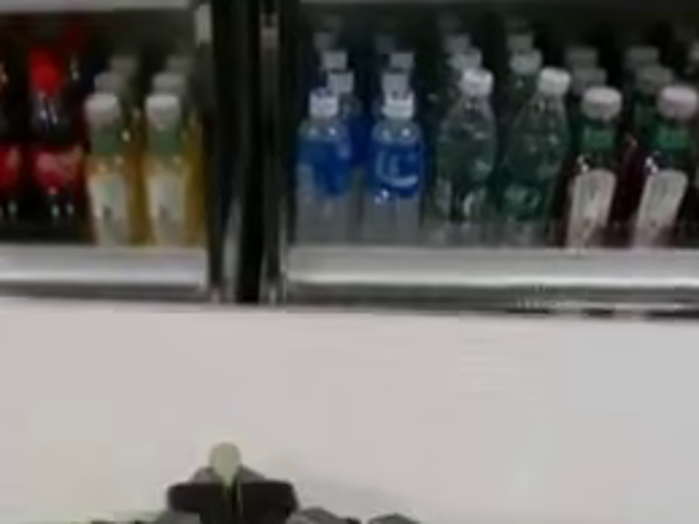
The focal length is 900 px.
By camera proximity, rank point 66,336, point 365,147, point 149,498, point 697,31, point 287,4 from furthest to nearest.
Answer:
1. point 697,31
2. point 365,147
3. point 287,4
4. point 66,336
5. point 149,498

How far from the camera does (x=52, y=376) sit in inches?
10.28

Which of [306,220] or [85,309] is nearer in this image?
[85,309]

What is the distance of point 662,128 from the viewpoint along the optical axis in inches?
41.10

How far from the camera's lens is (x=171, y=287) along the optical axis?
1049 mm

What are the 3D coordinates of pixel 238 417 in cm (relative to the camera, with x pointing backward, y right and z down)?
(-25.1, -3.2, 4.4)

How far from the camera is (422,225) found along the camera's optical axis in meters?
1.09

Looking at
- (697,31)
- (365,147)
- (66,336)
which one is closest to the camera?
(66,336)

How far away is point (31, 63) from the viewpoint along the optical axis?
39.69 inches

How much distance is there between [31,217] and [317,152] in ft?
1.19

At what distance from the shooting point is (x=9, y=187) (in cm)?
104.1

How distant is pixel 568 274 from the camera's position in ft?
3.50

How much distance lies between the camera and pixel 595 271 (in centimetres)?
107.0

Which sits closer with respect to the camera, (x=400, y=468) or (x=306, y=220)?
(x=400, y=468)

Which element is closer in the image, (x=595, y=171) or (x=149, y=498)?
(x=149, y=498)

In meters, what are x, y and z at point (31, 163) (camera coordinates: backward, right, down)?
(-1.032, -0.381, -0.119)

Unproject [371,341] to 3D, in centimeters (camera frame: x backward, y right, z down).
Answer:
(-28.2, 0.6, 2.5)

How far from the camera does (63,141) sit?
3.340 feet

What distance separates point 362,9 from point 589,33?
0.931 ft

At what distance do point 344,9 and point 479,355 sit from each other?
956 mm

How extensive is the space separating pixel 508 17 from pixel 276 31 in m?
0.39

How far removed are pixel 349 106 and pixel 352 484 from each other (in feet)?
2.76

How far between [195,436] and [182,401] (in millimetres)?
15
